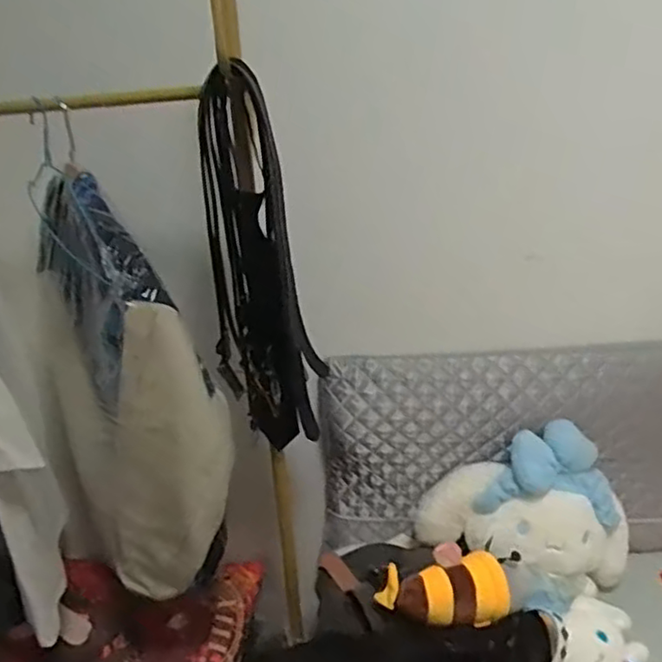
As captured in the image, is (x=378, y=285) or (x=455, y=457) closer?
(x=378, y=285)

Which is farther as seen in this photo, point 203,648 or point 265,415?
point 203,648

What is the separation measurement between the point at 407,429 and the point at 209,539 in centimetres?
47.1

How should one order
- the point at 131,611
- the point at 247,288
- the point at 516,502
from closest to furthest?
the point at 247,288, the point at 516,502, the point at 131,611

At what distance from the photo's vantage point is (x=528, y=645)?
1.12m

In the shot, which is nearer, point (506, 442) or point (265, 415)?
point (265, 415)

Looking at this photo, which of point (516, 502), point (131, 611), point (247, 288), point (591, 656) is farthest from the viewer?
point (131, 611)

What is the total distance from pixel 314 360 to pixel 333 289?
0.15 meters

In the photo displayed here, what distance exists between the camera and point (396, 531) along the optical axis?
1439mm

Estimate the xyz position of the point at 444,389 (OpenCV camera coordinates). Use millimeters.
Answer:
(227, 117, 1340)

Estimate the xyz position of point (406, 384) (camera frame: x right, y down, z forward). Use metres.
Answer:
(0.151, 0.106, 1.336)

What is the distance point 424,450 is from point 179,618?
60.3 cm

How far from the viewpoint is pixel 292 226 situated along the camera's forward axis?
3.229 feet

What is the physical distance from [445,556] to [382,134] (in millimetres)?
731

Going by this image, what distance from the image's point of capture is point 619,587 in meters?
1.38

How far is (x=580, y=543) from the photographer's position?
1.27m

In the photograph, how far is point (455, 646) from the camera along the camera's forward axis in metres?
1.11

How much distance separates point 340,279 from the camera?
114.7 cm

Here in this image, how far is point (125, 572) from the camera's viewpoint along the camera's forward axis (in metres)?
1.11

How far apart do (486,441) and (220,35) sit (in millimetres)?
907

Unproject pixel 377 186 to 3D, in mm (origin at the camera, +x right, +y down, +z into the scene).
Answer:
(78, -242, 1126)

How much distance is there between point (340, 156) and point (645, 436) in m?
0.87

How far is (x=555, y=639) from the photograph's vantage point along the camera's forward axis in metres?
1.12
